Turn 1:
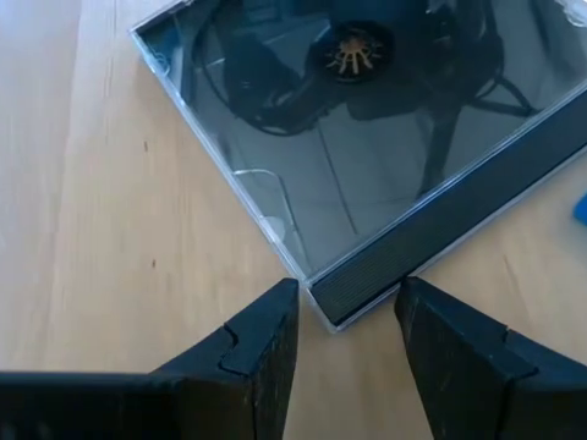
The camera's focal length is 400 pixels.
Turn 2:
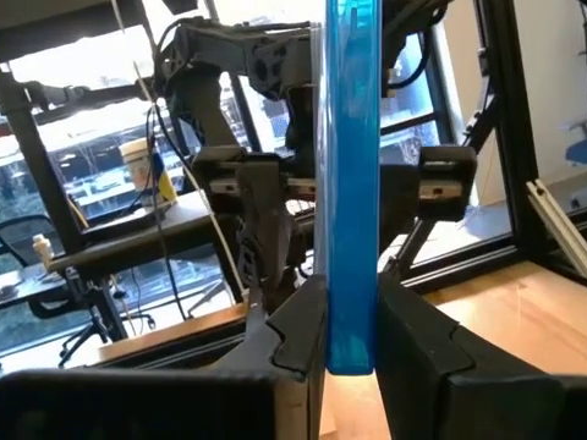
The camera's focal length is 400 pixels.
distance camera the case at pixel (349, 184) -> roughly 8.9 cm
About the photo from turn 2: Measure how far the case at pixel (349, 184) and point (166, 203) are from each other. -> roughly 113.7 cm
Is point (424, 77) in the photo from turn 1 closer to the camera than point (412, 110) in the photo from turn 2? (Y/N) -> Y
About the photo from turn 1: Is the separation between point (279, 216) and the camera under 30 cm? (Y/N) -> Y
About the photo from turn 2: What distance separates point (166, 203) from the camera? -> roughly 115.9 cm
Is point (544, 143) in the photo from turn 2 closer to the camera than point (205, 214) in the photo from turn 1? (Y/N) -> N
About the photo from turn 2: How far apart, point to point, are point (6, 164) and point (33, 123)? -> roughly 253.8 cm
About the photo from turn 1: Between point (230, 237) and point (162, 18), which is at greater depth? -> point (162, 18)
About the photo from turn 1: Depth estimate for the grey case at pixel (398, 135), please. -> roughly 12.5 cm
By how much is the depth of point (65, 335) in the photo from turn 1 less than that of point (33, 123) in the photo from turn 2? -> 72.7 cm
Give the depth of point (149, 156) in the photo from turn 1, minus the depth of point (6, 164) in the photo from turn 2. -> -273.4 cm
